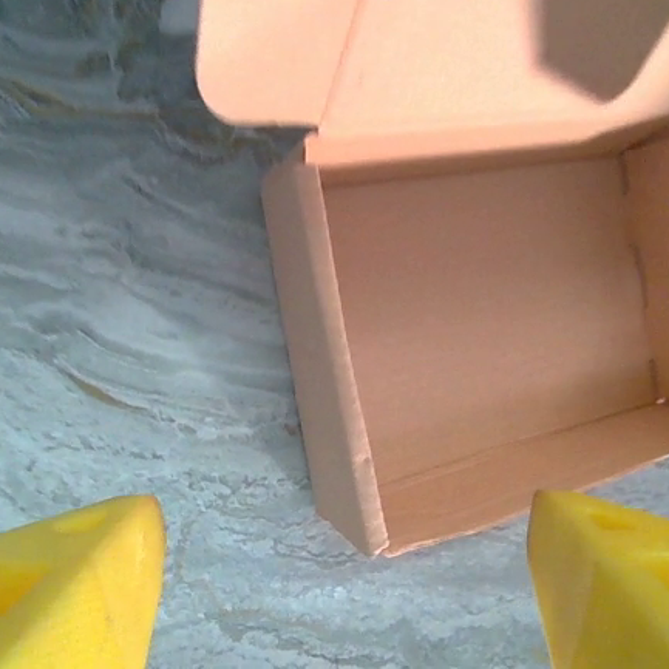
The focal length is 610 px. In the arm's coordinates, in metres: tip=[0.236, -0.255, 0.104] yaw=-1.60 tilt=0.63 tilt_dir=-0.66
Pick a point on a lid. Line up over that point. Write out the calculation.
Lid: pixel (349, 31)
Where the gripper would land: (220, 433)
Gap right in the image ~ 0.011 m
Gap up in the image ~ 0.090 m
Image right, in the arm's axes = (cos(yaw), sin(yaw)) = (cos(-1.60), sin(-1.60)) = (-0.029, -1.000)
Image up, in the arm's axes = (-sin(yaw), cos(yaw)) = (1.000, -0.029)
Move = gap right * image right + gap up * image up = 0.011 * (-0.029, -1.000) + 0.090 * (1.000, -0.029) = (0.090, -0.014) m
Goal = tip + move = (0.236, -0.255) + (0.090, -0.014) = (0.326, -0.269) m
Distance to move = sqrt(0.090**2 + (-0.014)**2) = 0.091 m
Lined up already (within 0.02 m)? 0.091 >= 0.02, so no
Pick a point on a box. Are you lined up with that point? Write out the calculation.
Box: pixel (501, 221)
Where the gripper would land: (220, 433)
Gap right in the image ~ 0.100 m
Gap up in the image ~ 0.068 m
Image right, in the arm's axes = (cos(yaw), sin(yaw)) = (cos(-1.60), sin(-1.60)) = (-0.029, -1.000)
Image up, in the arm's axes = (-sin(yaw), cos(yaw)) = (1.000, -0.029)
Move = gap right * image right + gap up * image up = 0.100 * (-0.029, -1.000) + 0.068 * (1.000, -0.029) = (0.065, -0.102) m
Goal = tip + move = (0.236, -0.255) + (0.065, -0.102) = (0.301, -0.357) m
Distance to move = sqrt(0.065**2 + (-0.102)**2) = 0.121 m
Lined up (within 0.02 m)? 0.121 >= 0.02, so no
